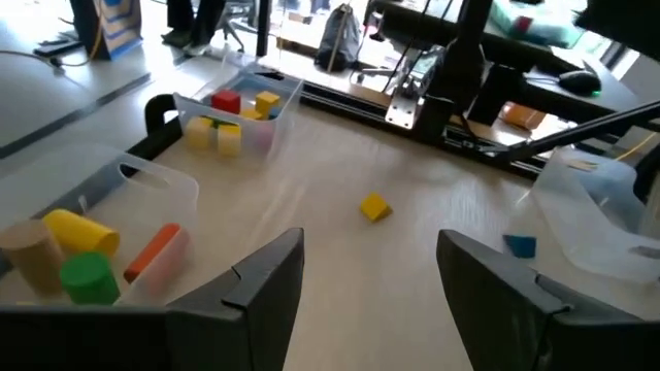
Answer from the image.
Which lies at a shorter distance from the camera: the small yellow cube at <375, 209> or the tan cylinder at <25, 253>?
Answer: That would be the tan cylinder.
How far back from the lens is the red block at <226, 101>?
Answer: About 47.0 centimeters.
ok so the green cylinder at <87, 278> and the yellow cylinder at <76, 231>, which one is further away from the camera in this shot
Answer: The yellow cylinder is further away.
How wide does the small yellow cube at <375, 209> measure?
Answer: My estimate is 3.7 centimeters.
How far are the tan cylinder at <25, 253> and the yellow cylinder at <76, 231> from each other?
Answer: 5.4 centimeters or so.
